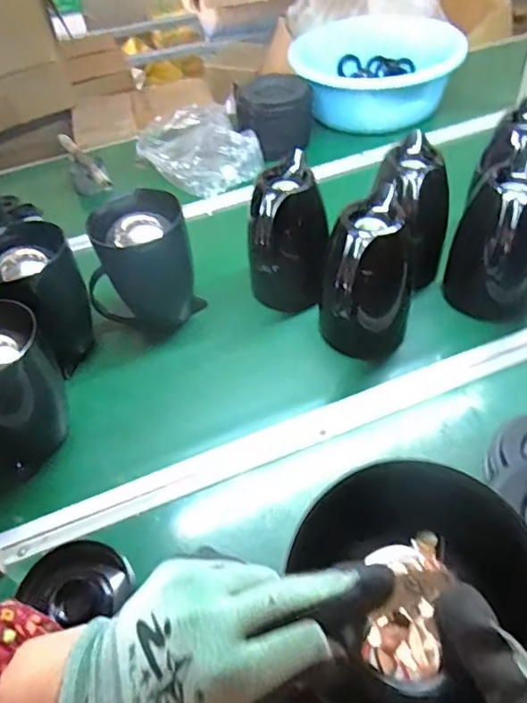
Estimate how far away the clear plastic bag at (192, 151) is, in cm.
113.0
